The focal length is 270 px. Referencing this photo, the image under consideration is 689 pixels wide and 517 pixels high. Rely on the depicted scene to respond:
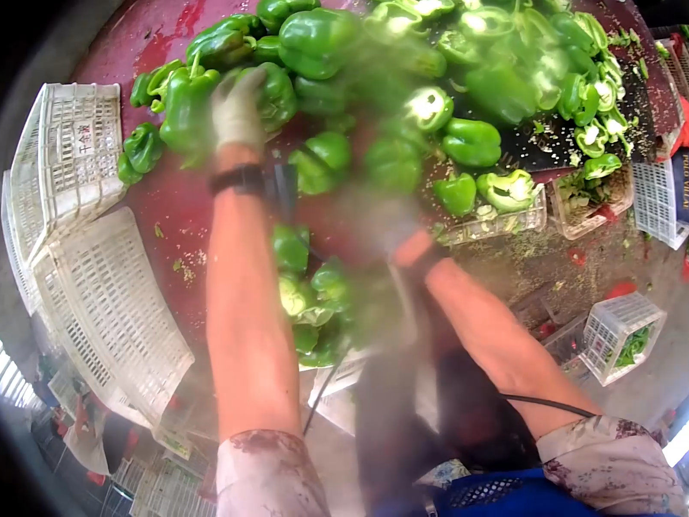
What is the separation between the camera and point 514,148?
1.241ft

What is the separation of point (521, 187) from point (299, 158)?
0.37 m

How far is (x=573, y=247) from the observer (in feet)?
2.45

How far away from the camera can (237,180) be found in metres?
0.23

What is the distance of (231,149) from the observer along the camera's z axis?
0.23 metres

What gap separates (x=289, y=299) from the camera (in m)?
0.50

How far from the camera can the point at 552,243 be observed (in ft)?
2.52

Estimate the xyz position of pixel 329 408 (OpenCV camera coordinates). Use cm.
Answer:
(-6.3, 47.8, 75.6)

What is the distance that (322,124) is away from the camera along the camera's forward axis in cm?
41.5

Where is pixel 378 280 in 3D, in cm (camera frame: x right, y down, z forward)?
(7.5, 4.7, 57.6)

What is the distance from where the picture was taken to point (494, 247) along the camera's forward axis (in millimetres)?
787

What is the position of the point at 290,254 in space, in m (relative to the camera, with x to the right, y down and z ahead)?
(-0.098, -0.008, 0.478)

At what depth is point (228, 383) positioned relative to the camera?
0.15m
